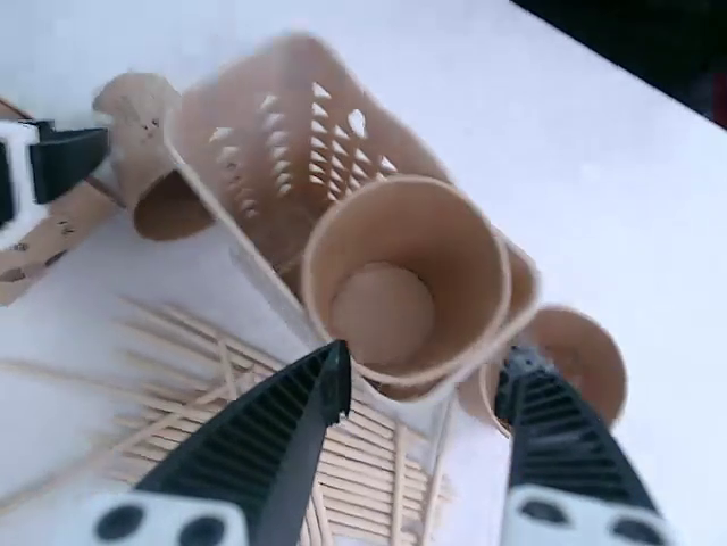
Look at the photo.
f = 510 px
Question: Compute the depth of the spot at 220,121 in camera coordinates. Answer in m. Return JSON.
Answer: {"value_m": 0.216}

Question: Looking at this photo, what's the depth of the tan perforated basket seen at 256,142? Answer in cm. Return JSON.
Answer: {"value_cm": 25.0}

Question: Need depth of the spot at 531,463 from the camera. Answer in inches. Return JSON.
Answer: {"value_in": 3.4}

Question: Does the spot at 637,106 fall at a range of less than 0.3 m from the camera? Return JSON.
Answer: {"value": false}

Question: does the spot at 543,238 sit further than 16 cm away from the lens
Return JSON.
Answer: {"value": true}

